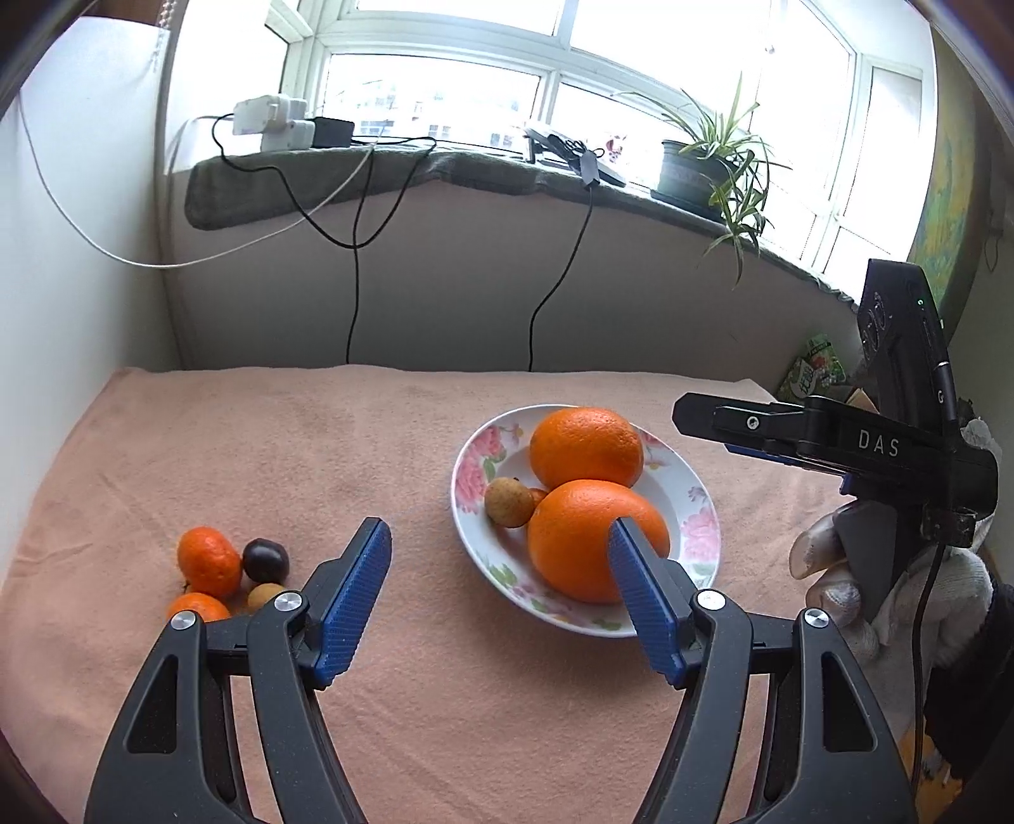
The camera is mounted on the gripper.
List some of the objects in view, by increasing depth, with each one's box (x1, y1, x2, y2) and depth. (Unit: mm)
1. orange fruit: [166, 593, 231, 623], 129 mm
2. orange fruit: [177, 526, 242, 598], 143 mm
3. brown longan fruit: [247, 583, 292, 612], 152 mm
4. dark purple fruit: [242, 538, 290, 584], 168 mm
5. orange fruit: [527, 480, 670, 603], 174 mm
6. brown longan fruit: [484, 478, 536, 528], 207 mm
7. orange fruit: [529, 407, 643, 489], 217 mm
8. floral plate: [451, 405, 721, 638], 259 mm
9. black power adapter: [311, 117, 355, 148], 338 mm
10. green potted plant: [628, 74, 780, 284], 400 mm

